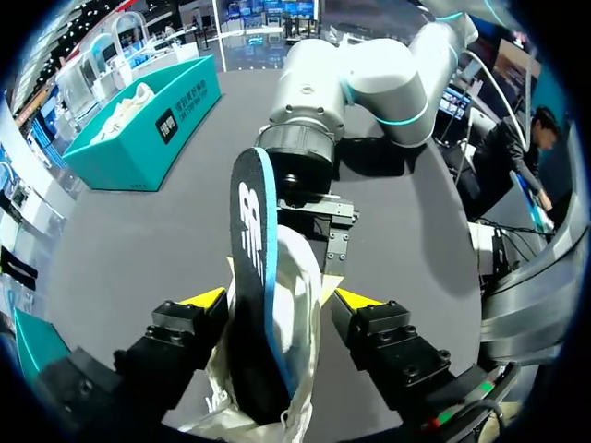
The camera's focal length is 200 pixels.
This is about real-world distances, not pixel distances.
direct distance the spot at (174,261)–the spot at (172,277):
2.3 centimetres
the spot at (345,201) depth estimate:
18.6 centimetres
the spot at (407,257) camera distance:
24.3 centimetres
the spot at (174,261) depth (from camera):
24.2 centimetres
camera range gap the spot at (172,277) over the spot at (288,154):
9.8 centimetres
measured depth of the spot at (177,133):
32.6 centimetres
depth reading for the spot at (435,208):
28.5 centimetres
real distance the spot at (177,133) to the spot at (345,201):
35.6 centimetres
